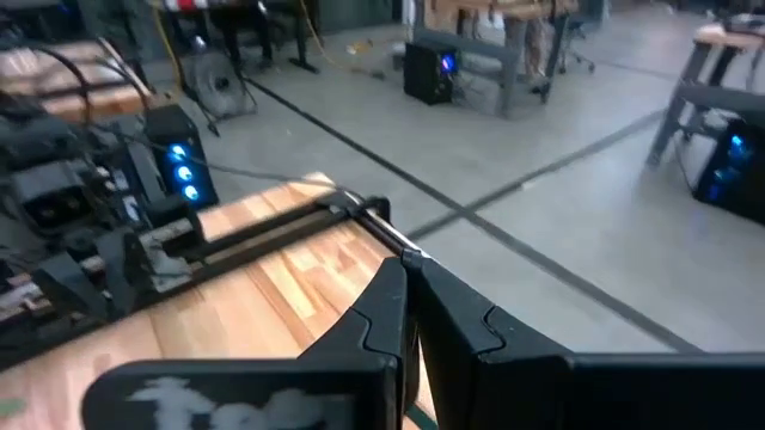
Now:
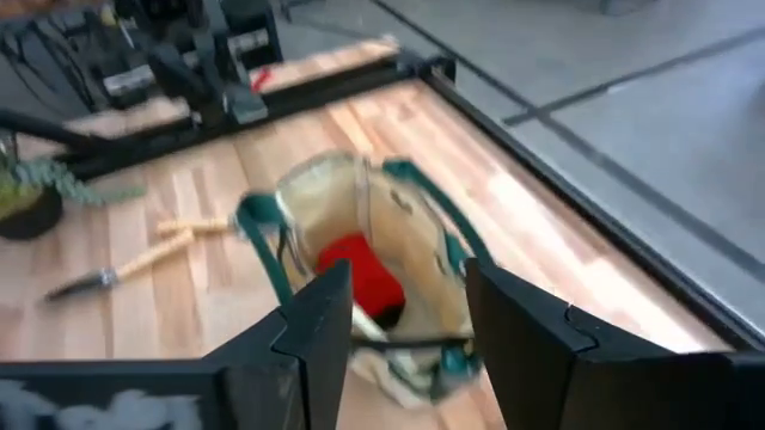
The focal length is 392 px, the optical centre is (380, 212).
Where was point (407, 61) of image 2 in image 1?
[341, 203]
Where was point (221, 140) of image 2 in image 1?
[135, 317]
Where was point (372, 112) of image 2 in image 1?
[309, 265]
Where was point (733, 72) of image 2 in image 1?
[617, 164]
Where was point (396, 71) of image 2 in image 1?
[330, 213]
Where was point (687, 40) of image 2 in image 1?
[576, 139]
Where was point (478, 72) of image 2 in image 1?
[409, 179]
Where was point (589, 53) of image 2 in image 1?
[500, 153]
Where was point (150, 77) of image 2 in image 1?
[36, 290]
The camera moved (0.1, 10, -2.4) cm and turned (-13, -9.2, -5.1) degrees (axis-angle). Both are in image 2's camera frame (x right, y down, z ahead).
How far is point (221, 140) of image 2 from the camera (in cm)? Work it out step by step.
Same point in image 1: (135, 317)
Lens distortion: small
Without the rotation = (135, 317) rotated by (13, 9.2, 5.1) degrees = (217, 204)
Disparity in y = 204 - 140 = 64 px
Pixels from centre = 204 - 212 = -8 px
Depth = (focal length × move down - pixels from centre × move ahead) / disparity = (392 × 10 - (-8) × (-2.4)) / 64 = (3920 - 19.2) / 64 = 3900.8 / 64 = 61.0 cm
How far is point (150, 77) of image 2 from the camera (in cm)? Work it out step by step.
Same point in image 1: (36, 290)
Lens distortion: small
Without the rotation = (36, 290) rotated by (13, 9.2, 5.1) degrees = (136, 172)
Disparity in y = 172 - 77 = 95 px
Pixels from centre = 172 - 212 = -40 px
Depth = (focal length × move down - pixels from centre × move ahead) / disparity = (392 × 10 - (-40) × (-2.4)) / 95 = (3920 - 96) / 95 = 3824 / 95 = 40.3 cm
